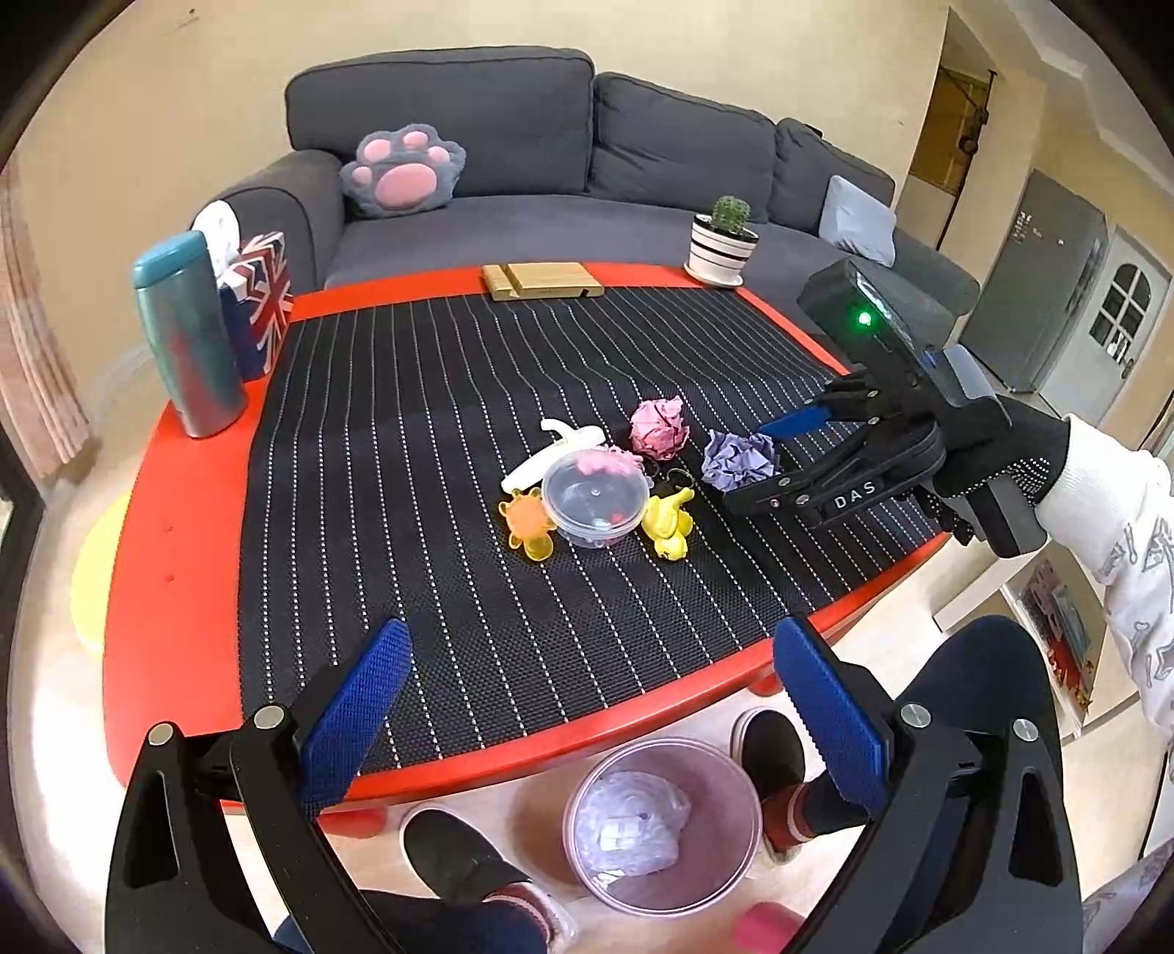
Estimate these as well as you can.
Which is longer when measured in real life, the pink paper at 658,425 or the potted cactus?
the potted cactus
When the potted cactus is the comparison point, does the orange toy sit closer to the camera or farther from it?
closer
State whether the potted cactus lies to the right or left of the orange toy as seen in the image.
right
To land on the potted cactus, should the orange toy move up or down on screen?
up
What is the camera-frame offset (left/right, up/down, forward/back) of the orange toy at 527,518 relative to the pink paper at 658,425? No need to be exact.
left by 79 millimetres, down by 58 millimetres, back by 43 millimetres
